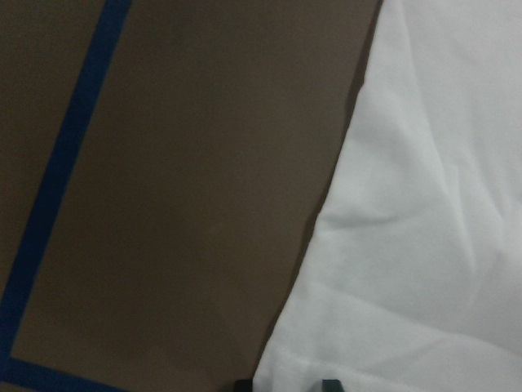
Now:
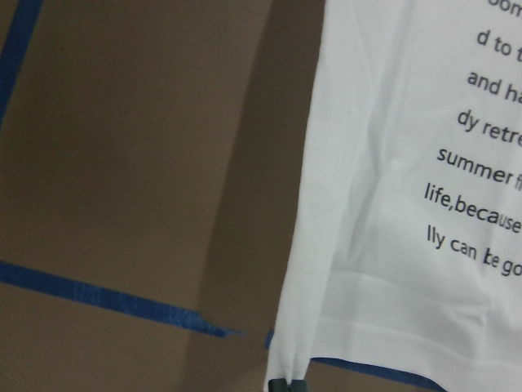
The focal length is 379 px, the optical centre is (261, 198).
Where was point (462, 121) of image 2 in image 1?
out of view
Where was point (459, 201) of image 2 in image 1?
out of view
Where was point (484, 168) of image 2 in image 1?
out of view
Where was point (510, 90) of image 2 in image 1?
out of view
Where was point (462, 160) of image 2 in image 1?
out of view
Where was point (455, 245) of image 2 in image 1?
out of view
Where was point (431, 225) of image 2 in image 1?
out of view
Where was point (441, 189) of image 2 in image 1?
out of view
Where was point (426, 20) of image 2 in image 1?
out of view
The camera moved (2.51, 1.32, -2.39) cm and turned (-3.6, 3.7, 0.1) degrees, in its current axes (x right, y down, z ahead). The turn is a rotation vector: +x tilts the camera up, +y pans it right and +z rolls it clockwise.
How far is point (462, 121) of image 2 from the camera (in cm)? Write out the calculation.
In image 1: out of view, so can't triangulate
Depth ~ 19.6 cm
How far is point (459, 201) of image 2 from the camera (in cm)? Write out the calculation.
In image 1: out of view, so can't triangulate
Depth ~ 19.7 cm
